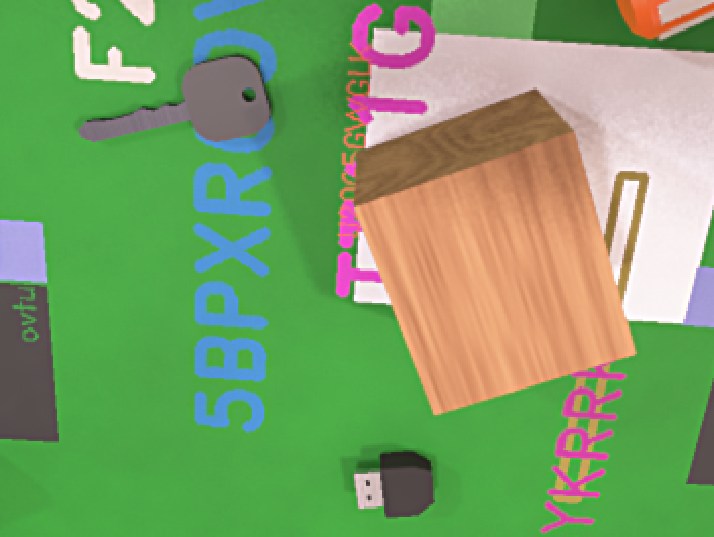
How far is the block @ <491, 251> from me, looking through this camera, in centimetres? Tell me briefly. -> About 21.3 cm.
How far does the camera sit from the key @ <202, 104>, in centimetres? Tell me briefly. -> That's 24.6 cm.
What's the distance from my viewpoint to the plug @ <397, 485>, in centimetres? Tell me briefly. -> Its depth is about 28.9 cm.
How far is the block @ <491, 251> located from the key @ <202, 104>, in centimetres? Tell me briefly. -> They're about 9.3 cm apart.
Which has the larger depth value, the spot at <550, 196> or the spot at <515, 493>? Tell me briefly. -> I'd go with the spot at <515, 493>.
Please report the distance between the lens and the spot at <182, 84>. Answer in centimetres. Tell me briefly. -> Its depth is about 24.8 cm.
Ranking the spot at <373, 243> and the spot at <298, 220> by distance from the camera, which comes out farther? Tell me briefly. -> Farther: the spot at <298, 220>
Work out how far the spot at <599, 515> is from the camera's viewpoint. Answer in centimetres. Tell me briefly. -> Somewhere near 30.5 cm.
